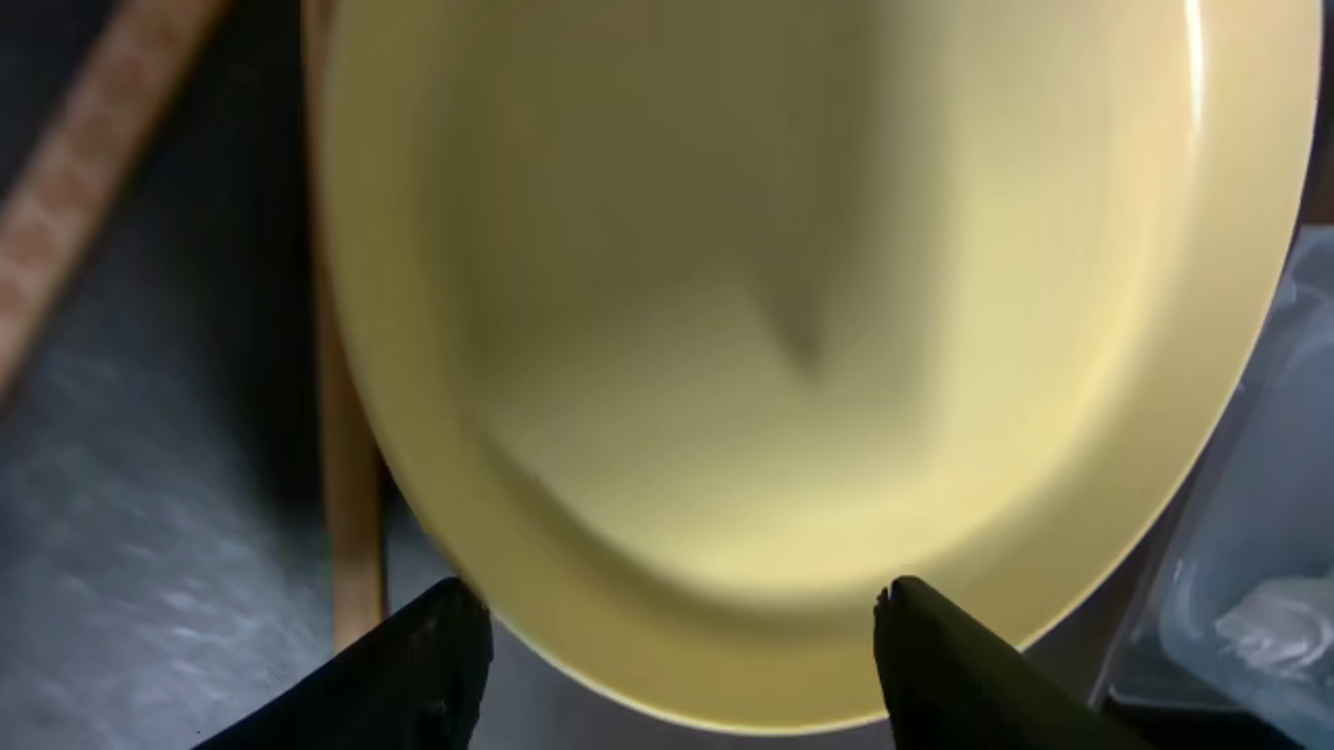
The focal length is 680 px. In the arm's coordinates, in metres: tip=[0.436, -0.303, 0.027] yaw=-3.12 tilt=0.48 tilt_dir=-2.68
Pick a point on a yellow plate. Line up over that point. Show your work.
Yellow plate: at (793, 313)
Going straight down, the gripper lands at: (604, 538)
Gap right in the picture ≈ 0.038 m
Gap up in the picture ≈ 0.036 m
Picture right, in the arm's axes = (cos(yaw), sin(yaw)) = (cos(-3.12), sin(-3.12)) = (-1.000, -0.022)
Picture up, in the arm's axes = (-sin(yaw), cos(yaw)) = (0.022, -1.000)
Move = gap right × picture right + gap up × picture up = 0.038 × (-1.000, -0.022) + 0.036 × (0.022, -1.000) = (-0.037, -0.037) m
Target = tip + move = (0.436, -0.303) + (-0.037, -0.037) = (0.399, -0.340) m
Length of the move = √((-0.037)² + (-0.037)²) = 0.052 m
Lined up to begin with (within 0.02 m)? 0.052 ≥ 0.02, so no
